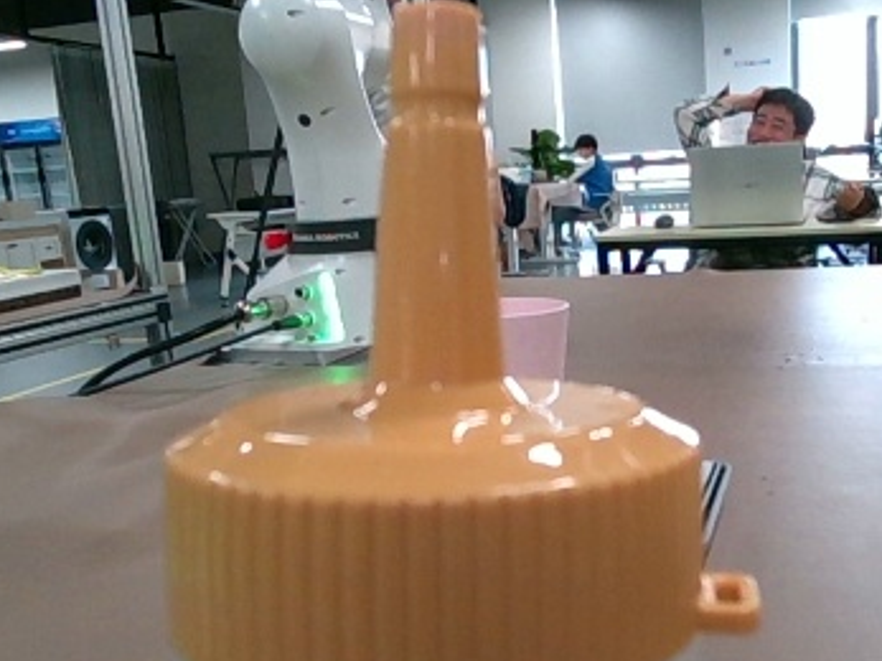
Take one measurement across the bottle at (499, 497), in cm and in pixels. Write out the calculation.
True span ≈ 4.8 cm
Endpoints: (166, 497), (697, 497)
Span in the image = 697 - 166 = 531 px
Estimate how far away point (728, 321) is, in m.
1.185
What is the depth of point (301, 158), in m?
1.074
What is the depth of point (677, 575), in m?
0.088
